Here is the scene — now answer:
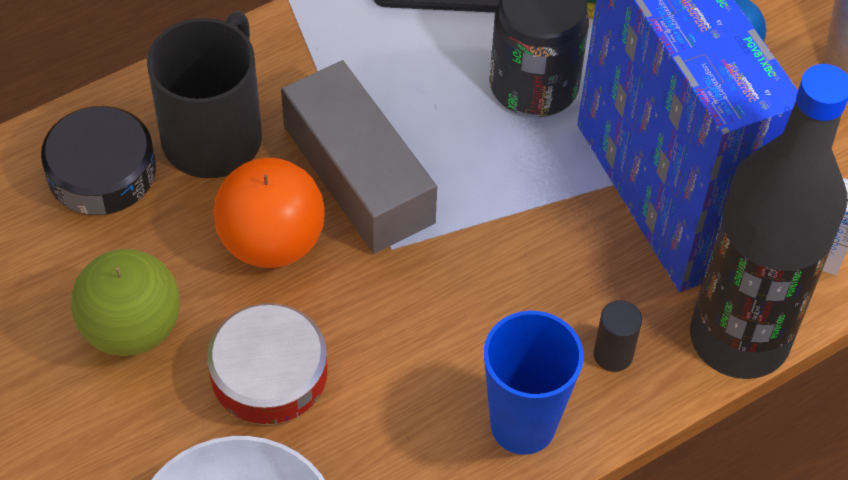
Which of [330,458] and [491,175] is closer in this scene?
[330,458]

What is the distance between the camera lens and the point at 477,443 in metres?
1.249

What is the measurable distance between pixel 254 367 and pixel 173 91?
10.30 inches

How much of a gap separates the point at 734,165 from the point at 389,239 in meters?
0.278

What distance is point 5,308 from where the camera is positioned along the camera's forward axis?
51.28 inches

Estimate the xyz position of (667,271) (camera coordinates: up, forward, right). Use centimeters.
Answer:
(-2.4, 132.7, 18.5)

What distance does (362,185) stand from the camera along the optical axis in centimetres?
130.4

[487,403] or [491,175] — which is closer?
[487,403]

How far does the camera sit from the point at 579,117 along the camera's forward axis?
4.565 ft

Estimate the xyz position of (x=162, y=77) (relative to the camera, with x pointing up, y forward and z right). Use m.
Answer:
(0.125, 1.351, -0.202)

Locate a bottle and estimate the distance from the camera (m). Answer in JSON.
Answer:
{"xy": [774, 237], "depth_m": 1.127}

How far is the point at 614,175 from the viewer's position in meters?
1.363

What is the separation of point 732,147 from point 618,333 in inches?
6.30

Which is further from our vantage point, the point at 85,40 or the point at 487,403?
the point at 85,40

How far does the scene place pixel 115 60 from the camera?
7.320 ft

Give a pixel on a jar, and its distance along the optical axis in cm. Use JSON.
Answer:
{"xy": [538, 54], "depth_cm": 133.5}

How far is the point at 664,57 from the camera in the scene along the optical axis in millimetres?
1196

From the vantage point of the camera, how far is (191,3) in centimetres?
228.5

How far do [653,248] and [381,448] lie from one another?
0.266 meters
